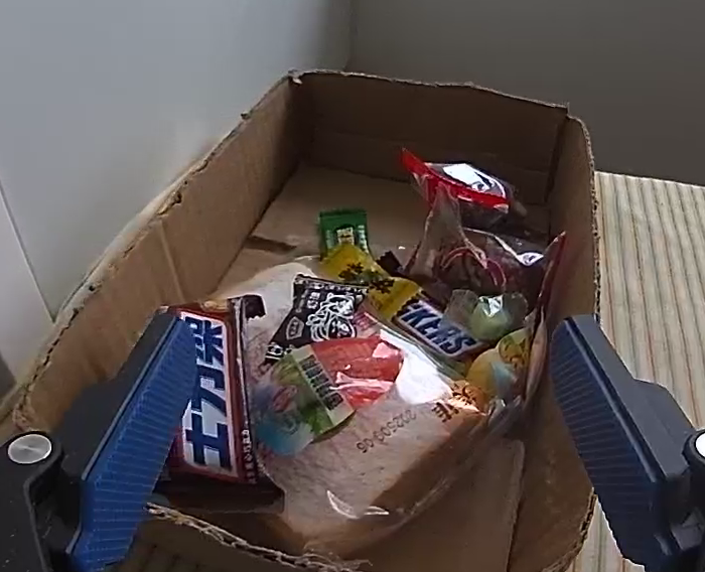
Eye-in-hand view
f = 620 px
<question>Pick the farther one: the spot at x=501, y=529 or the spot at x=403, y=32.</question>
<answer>The spot at x=403, y=32 sits farther back.</answer>
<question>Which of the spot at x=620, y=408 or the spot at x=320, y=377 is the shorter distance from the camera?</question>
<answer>Looks like the spot at x=620, y=408.</answer>
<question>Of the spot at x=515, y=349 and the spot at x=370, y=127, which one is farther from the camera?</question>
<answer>Looks like the spot at x=370, y=127.</answer>
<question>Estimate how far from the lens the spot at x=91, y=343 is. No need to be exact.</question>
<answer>Its depth is about 20 centimeters.</answer>
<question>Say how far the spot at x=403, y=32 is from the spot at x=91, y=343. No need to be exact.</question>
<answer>Estimated: 66 centimeters.</answer>
